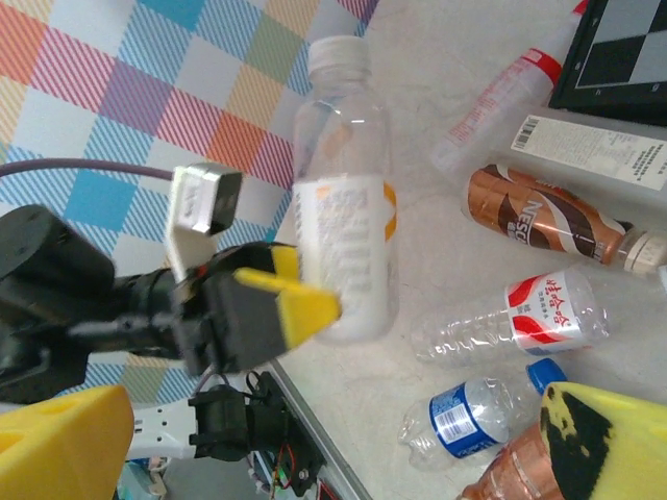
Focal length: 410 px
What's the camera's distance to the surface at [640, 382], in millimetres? about 303 millimetres
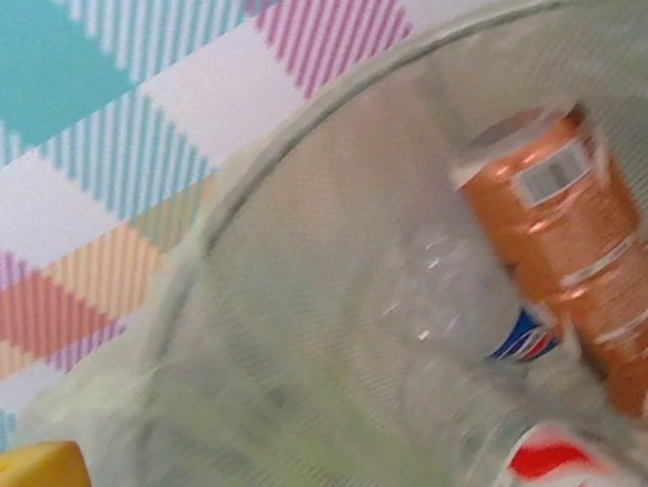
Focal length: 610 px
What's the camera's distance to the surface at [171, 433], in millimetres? about 206 millimetres
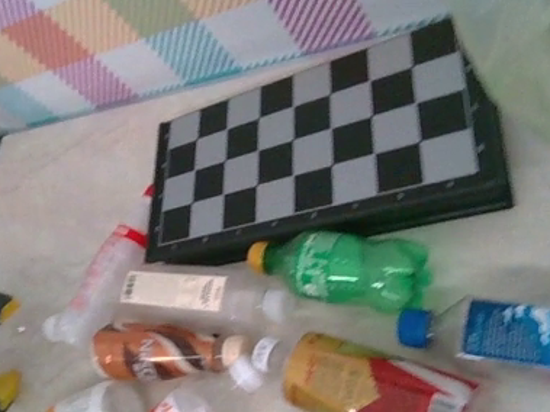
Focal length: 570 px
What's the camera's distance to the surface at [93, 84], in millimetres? about 807 millimetres
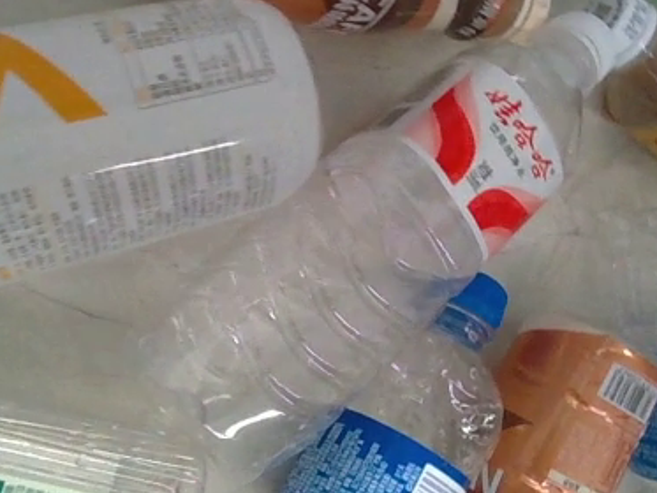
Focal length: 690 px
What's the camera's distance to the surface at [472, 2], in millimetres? about 263 millimetres
